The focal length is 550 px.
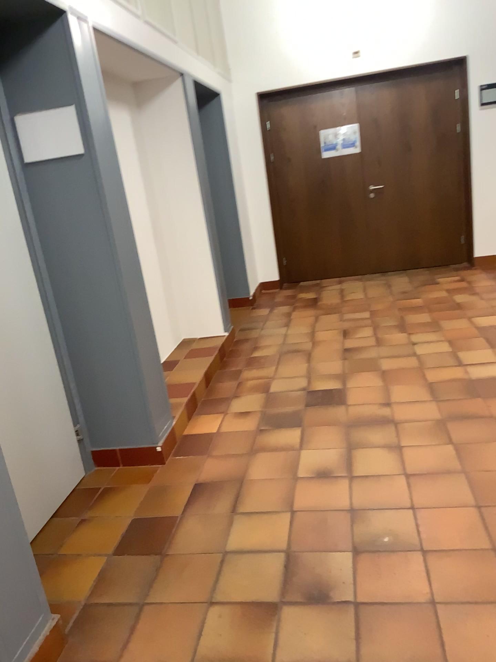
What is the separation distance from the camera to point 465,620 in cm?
167

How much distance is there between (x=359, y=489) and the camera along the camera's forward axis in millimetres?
2398

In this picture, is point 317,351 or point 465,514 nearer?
point 465,514

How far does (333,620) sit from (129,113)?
3751mm

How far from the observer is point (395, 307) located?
4.93m

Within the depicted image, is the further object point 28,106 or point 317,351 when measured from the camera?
point 317,351

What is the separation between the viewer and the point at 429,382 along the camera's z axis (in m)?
3.33

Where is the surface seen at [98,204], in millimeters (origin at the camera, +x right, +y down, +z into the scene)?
(-693, -556, 2545)

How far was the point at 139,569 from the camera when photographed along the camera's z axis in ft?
6.91

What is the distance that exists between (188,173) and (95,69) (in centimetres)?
173

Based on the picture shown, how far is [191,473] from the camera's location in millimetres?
2754

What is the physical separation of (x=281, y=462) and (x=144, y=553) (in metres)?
0.82

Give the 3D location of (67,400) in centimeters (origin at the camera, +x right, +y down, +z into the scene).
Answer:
(-90, 39, 274)

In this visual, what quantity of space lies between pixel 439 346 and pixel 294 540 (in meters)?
2.20

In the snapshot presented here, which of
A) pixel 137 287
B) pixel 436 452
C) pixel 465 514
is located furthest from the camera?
pixel 137 287

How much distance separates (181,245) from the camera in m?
4.48

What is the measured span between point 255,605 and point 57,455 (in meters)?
1.28

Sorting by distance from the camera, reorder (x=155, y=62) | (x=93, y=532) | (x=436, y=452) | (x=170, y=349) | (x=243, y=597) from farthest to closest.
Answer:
(x=170, y=349) → (x=155, y=62) → (x=436, y=452) → (x=93, y=532) → (x=243, y=597)

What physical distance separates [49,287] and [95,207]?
0.47m

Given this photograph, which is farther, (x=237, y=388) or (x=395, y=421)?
(x=237, y=388)

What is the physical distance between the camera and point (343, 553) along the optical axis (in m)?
2.02

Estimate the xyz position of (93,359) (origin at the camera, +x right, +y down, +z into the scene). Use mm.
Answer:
(-784, 182, 2783)

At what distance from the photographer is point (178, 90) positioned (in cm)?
409
